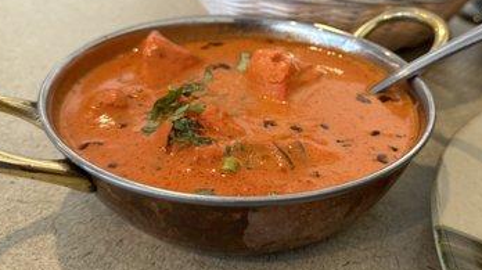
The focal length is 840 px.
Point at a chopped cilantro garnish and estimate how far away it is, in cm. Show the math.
Location: (180, 114)
Edges: (168, 144), (207, 71)
Apparent size = sqrt((207 - 168)^2 + (144 - 71)^2) = 83 px
Real size ≈ 3.0 cm
Depth = focal length * real size / apparent size = 840 * 3.0 / 83 = 30.4 cm
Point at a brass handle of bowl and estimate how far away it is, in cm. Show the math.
Location: (409, 17)
Edges: (358, 28), (449, 28)
Apparent size = 449 - 358 = 91 px
Real size ≈ 4.0 cm
Depth = focal length * real size / apparent size = 840 * 4.0 / 91 = 36.9 cm
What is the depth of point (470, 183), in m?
0.31
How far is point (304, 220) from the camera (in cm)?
26.7
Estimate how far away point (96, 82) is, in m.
0.33
